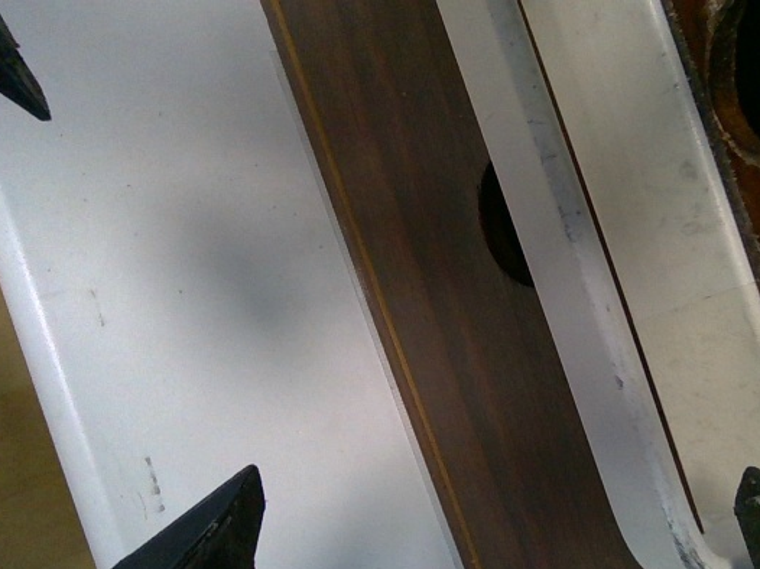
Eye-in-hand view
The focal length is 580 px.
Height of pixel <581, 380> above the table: 158 mm
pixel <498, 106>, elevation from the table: 163 mm
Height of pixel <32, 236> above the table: 0 mm
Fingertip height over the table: 153 mm
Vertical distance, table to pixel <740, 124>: 179 mm
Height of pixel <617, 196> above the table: 160 mm
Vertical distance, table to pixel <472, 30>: 163 mm
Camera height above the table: 240 mm
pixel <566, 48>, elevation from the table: 161 mm
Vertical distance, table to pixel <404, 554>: 0 mm
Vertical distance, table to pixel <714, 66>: 179 mm
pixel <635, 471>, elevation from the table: 163 mm
